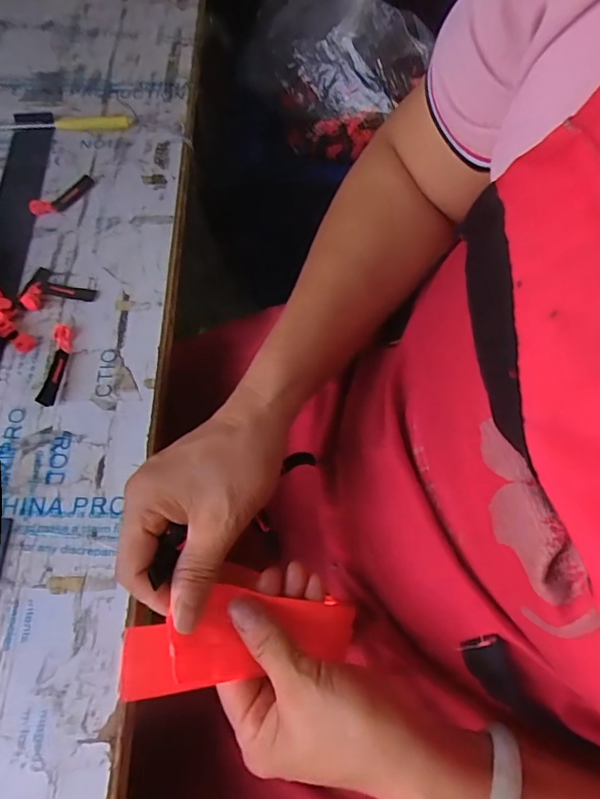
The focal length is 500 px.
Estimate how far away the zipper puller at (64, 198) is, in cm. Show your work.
Endpoints: (31, 213), (95, 183)
Actual span: about 6.6 cm
Apparent span = sqrt((95 - 31)^2 + (213 - 183)^2) = 71 px
Depth = focal length * actual span / apparent span = 500 * 6.6 / 71 = 46.5 cm
